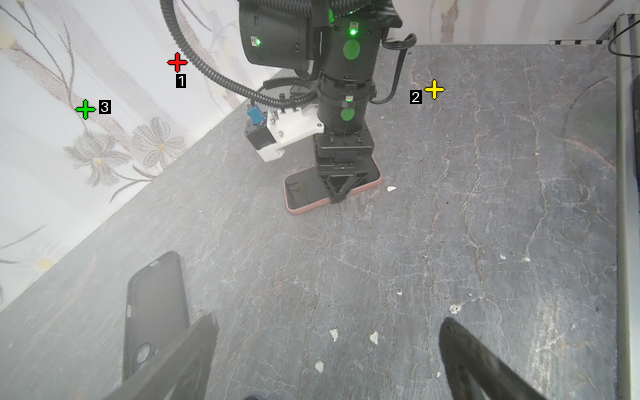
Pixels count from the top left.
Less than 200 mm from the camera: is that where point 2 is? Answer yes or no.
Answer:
no
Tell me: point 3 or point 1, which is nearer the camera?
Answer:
Closer: point 3
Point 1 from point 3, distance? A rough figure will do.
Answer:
The distance is about 196 mm.
